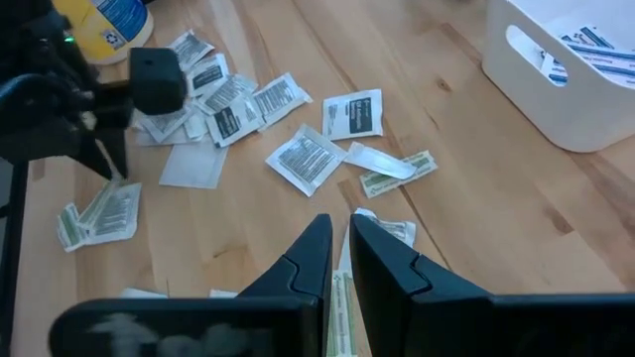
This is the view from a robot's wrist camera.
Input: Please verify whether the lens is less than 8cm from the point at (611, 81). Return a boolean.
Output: False
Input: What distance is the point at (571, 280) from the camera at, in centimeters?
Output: Approximately 20.6cm
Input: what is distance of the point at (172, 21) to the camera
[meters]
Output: Approximately 0.446m
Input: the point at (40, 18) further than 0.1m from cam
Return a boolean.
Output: True
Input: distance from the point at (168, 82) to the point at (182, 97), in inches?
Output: Approximately 0.6in
